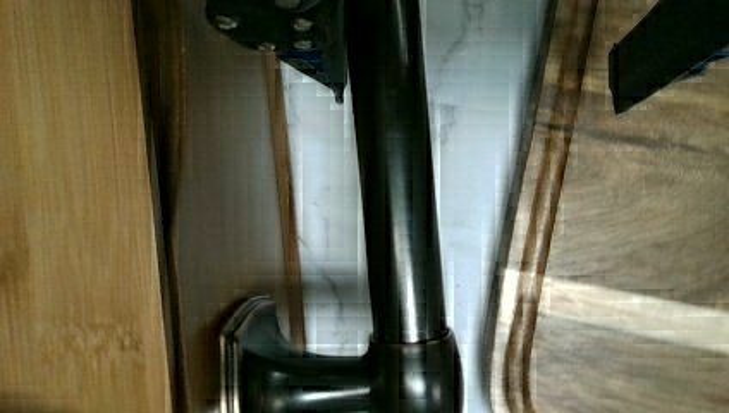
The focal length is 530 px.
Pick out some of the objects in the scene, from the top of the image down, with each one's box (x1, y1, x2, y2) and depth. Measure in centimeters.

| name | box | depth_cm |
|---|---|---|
| wooden cutting board | [492, 0, 729, 413] | 20.7 |
| black metal faucet | [206, 0, 463, 413] | 14.6 |
| wooden cutting board | [0, 0, 172, 413] | 10.7 |

